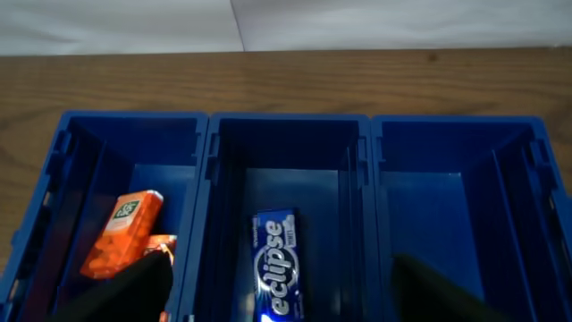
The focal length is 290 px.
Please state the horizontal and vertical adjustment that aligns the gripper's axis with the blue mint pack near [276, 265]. left by 0.007 m, down by 0.076 m
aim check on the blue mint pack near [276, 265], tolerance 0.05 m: nope
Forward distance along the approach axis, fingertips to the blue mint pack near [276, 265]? about 0.064 m
